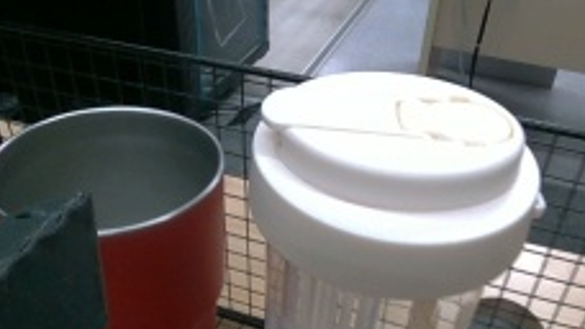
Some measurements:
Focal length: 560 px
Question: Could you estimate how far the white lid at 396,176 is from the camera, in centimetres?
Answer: 14.0 cm

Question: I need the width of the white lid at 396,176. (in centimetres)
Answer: 7.8 cm

